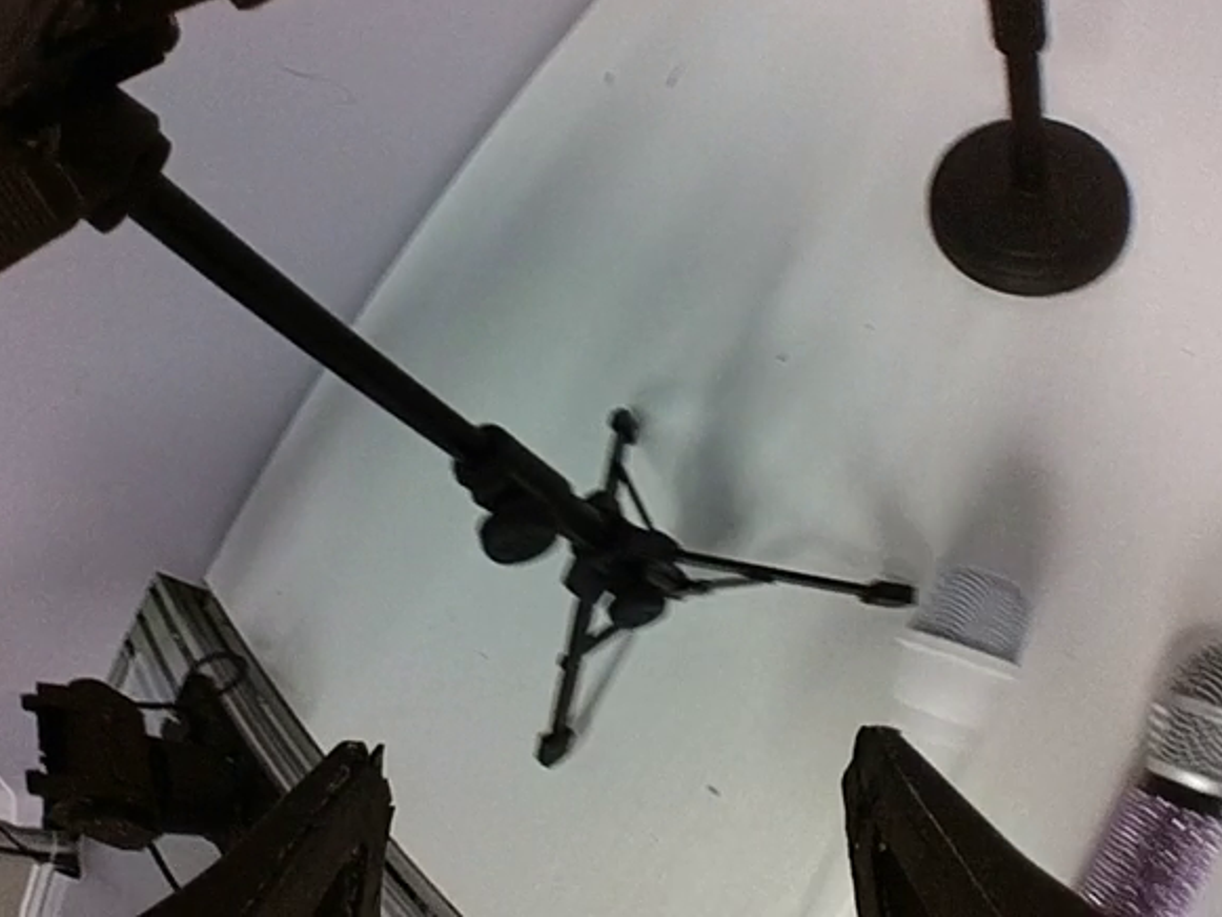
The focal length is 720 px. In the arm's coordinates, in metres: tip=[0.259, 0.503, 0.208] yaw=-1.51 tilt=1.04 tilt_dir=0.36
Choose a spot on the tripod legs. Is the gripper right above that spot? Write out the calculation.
Tripod legs: pixel (617, 585)
Where the gripper would land: (858, 762)
Error right in the image ≈ -0.067 m
Error up in the image ≈ 0.071 m
Image right, in the arm's axes = (cos(yaw), sin(yaw)) = (cos(-1.51), sin(-1.51)) = (0.061, -0.998)
Image up, in the arm's axes = (-sin(yaw), cos(yaw)) = (0.998, 0.061)
Move = error right × image right + error up × image up = -0.067 × (0.061, -0.998) + 0.071 × (0.998, 0.061) = (0.067, 0.071) m
New position = tip + move = (0.259, 0.503) + (0.067, 0.071) = (0.326, 0.574) m
Distance to move = √(0.067² + 0.071²) = 0.098 m
Lined up (within 0.02 m)? 0.098 ≥ 0.02, so no
